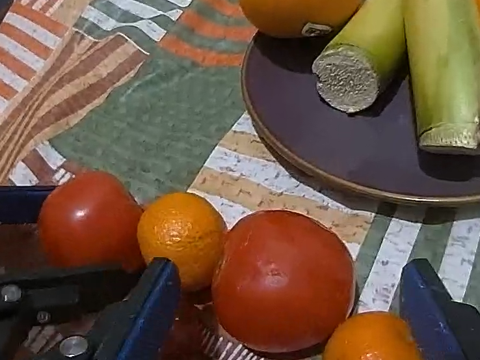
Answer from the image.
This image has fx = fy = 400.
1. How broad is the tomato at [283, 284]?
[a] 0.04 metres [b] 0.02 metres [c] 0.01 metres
a
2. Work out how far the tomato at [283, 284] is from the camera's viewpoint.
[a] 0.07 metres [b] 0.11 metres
b
